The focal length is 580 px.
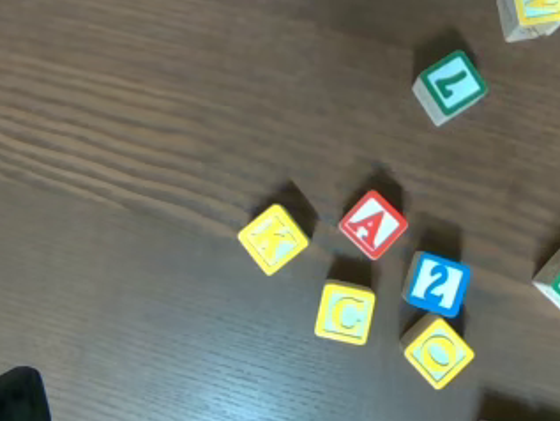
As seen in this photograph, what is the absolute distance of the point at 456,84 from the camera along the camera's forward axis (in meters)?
0.32

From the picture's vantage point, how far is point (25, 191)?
0.37 meters

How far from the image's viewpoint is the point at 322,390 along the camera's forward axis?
0.35 meters

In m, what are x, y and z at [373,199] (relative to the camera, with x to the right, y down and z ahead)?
(0.053, -0.007, 0.323)

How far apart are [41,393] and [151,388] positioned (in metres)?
0.28

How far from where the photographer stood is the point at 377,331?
13.81 inches

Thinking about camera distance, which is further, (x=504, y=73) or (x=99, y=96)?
(x=99, y=96)

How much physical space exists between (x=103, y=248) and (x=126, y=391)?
9.0 centimetres

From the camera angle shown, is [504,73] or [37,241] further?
[37,241]

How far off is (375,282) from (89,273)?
0.586ft

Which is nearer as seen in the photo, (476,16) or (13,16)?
(476,16)

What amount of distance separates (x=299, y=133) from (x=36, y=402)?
27.9cm

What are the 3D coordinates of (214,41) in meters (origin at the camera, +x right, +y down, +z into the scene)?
(-0.041, -0.107, 0.366)

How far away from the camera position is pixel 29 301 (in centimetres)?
37.1

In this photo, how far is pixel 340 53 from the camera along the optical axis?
359 millimetres

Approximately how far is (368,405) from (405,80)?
0.20 m

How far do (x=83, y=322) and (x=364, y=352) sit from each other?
17.6 centimetres

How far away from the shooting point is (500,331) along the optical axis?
0.34m

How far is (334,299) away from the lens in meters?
0.32

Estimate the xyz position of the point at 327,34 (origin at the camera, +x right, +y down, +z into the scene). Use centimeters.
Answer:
(3.0, -11.1, 36.0)

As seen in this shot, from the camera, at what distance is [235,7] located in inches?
14.41
